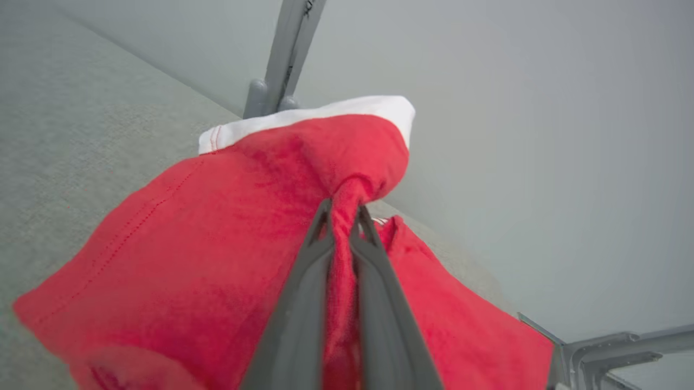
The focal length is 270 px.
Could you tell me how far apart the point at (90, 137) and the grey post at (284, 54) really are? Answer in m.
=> 0.365m
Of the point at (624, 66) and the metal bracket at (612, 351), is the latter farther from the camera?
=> yep
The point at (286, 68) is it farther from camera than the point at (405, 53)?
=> yep
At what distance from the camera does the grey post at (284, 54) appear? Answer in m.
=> 0.479m
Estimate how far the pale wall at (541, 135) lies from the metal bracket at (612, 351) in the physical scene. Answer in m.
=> 0.700m
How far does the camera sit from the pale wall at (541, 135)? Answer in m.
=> 0.443m
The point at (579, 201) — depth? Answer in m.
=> 0.502m
